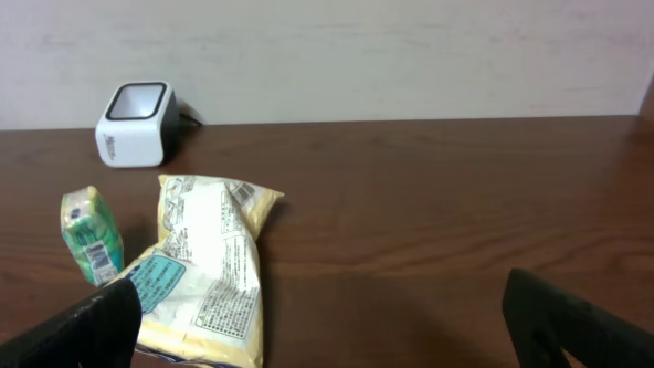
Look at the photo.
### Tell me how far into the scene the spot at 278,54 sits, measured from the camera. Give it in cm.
55.1 centimeters

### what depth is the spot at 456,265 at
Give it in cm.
32.6 centimeters

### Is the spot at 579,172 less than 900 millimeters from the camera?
yes

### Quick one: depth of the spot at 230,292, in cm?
25.5 centimeters

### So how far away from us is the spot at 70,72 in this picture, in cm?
55.4 centimeters

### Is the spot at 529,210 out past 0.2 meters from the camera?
yes

